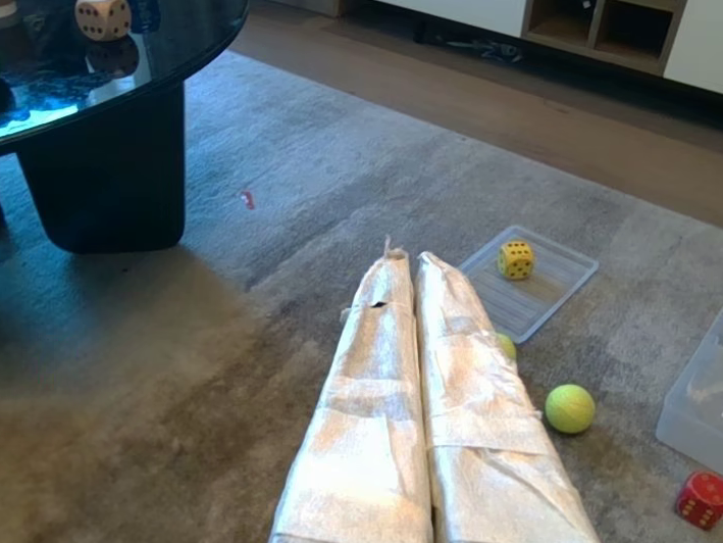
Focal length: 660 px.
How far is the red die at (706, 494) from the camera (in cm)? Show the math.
Real size ≈ 6.4 cm
Endpoints: (691, 521), (717, 476)
Size in the image = √((717 - 691)² + (521 - 476)²) = 52 px
Depth = focal length × real size / size in the image = 660 × 6.4 / 52 = 81.2 cm
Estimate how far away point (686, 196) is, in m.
1.381
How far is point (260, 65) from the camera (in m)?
1.858
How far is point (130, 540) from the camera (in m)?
0.803
